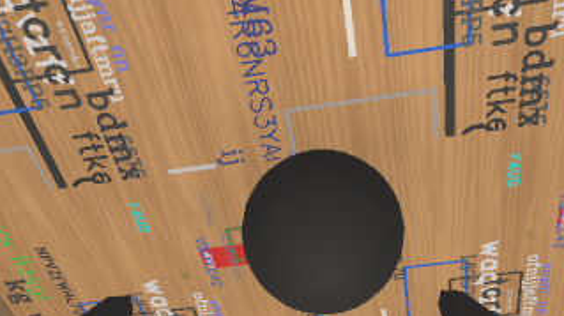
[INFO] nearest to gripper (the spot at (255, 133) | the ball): the ball
